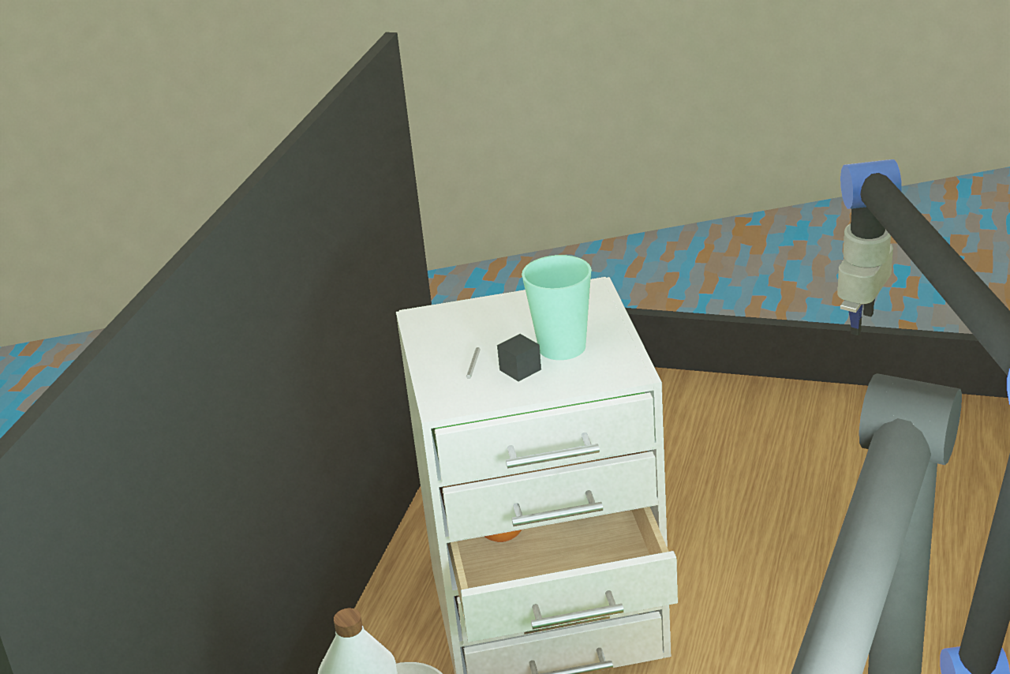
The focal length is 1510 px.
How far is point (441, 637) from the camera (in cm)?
206.3
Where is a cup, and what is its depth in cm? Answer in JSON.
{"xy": [559, 304], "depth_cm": 177.2}
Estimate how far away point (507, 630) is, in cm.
178.9
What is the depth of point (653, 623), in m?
1.944
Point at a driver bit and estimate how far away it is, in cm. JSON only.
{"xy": [473, 363], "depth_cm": 182.4}
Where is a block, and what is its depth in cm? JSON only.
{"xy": [519, 357], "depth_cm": 177.8}
